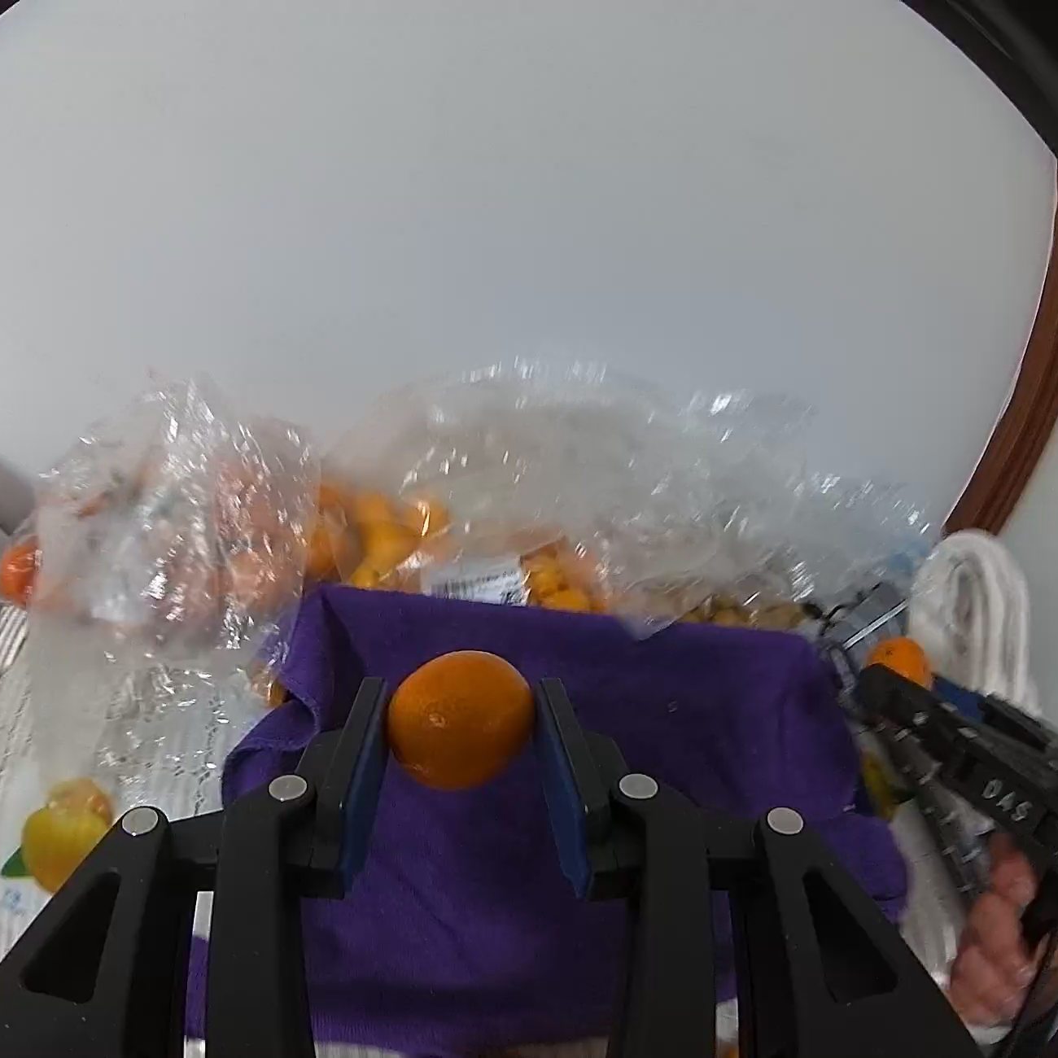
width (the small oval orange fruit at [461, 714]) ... 3.3 cm.
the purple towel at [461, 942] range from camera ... 16.3 cm.
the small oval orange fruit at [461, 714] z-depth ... 10.3 cm.
